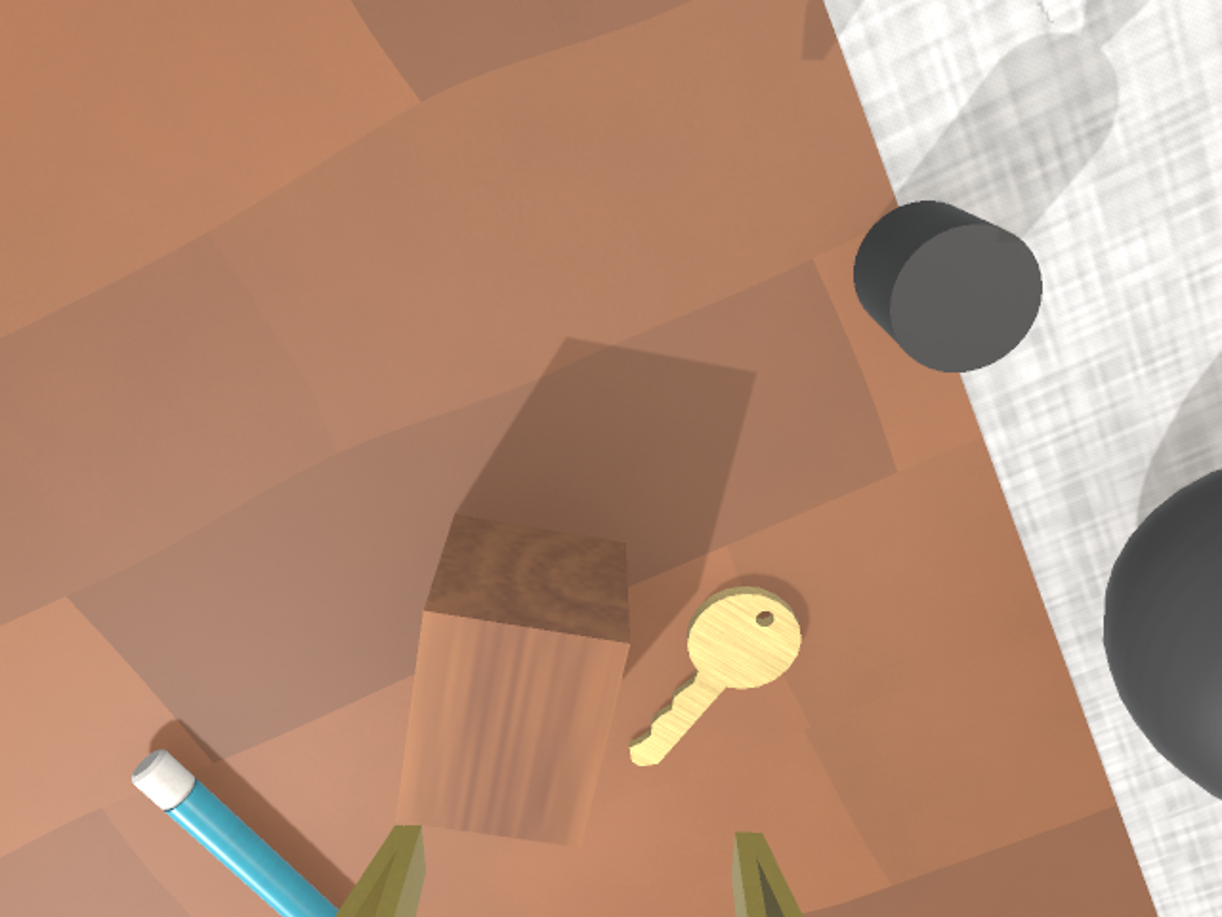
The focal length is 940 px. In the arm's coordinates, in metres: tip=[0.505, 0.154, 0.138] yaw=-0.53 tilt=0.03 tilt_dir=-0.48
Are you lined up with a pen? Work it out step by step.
Pen: pixel (228, 837)
Where the gripper would land: (589, 526)
Gap right in the picture ~ -0.085 m
Gap up in the picture ~ -0.078 m
Picture right, in the arm's axes = (cos(yaw), sin(yaw)) = (cos(-0.53), sin(-0.53)) = (0.863, -0.506)
Picture up, in the arm's axes = (-sin(yaw), cos(yaw)) = (0.506, 0.863)
Move = gap right * picture right + gap up * picture up = -0.085 * (0.863, -0.506) + (-0.078) * (0.506, 0.863) = (-0.113, -0.024) m
Target = tip + move = (0.505, 0.154) + (-0.113, -0.024) = (0.392, 0.130) m
Distance to move = sqrt((-0.113)**2 + (-0.024)**2) = 0.116 m
Lined up (within 0.02 m)? 0.116 >= 0.02, so no
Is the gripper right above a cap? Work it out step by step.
Cap: pixel (948, 285)
Where the gripper would land: (589, 526)
Gap right in the picture ~ 0.058 m
Gap up in the picture ~ 0.057 m
Picture right, in the arm's axes = (cos(yaw), sin(yaw)) = (cos(-0.53), sin(-0.53)) = (0.863, -0.506)
Picture up, in the arm's axes = (-sin(yaw), cos(yaw)) = (0.506, 0.863)
Move = gap right * picture right + gap up * picture up = 0.058 * (0.863, -0.506) + 0.057 * (0.506, 0.863) = (0.079, 0.020) m
Target = tip + move = (0.505, 0.154) + (0.079, 0.020) = (0.584, 0.174) m
Distance to move = sqrt(0.079**2 + 0.020**2) = 0.081 m
Lined up (within 0.02 m)? 0.081 >= 0.02, so no
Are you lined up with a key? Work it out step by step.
Key: pixel (724, 661)
Where the gripper would land: (589, 526)
Gap right in the picture ~ 0.030 m
Gap up in the picture ~ -0.033 m
Picture right, in the arm's axes = (cos(yaw), sin(yaw)) = (cos(-0.53), sin(-0.53)) = (0.863, -0.506)
Picture up, in the arm's axes = (-sin(yaw), cos(yaw)) = (0.506, 0.863)
Move = gap right * picture right + gap up * picture up = 0.030 * (0.863, -0.506) + (-0.033) * (0.506, 0.863) = (0.009, -0.044) m
Target = tip + move = (0.505, 0.154) + (0.009, -0.044) = (0.514, 0.110) m
Distance to move = sqrt(0.009**2 + (-0.044)**2) = 0.045 m
Lined up (within 0.02 m)? 0.045 >= 0.02, so no
